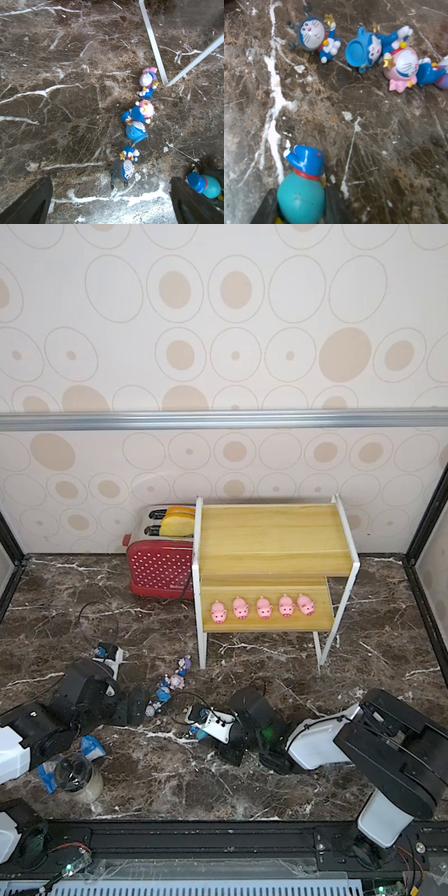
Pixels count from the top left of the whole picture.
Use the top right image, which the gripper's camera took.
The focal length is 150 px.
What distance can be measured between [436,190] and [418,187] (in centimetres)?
1.4

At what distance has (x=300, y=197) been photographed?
76 millimetres

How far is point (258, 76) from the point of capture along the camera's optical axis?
0.406 ft

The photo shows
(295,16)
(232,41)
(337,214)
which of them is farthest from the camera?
(295,16)

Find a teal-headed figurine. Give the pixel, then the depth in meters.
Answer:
(301, 198), 0.076 meters

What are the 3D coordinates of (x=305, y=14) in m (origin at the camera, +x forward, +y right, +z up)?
(0.175, -0.038, 0.113)

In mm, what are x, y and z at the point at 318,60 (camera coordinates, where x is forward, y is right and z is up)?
(152, -19, 50)

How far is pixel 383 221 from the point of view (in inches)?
4.39

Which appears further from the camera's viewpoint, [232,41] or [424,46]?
[424,46]

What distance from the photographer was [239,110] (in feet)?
0.349

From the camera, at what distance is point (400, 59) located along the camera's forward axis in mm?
146

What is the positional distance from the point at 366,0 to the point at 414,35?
0.078 meters

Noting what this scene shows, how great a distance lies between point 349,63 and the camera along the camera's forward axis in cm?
16.2

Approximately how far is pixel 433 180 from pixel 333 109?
0.095m

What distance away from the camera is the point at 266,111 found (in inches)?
4.48

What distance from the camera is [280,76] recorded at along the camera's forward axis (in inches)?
5.15

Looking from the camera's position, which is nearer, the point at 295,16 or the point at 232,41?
the point at 232,41

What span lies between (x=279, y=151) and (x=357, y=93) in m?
0.089
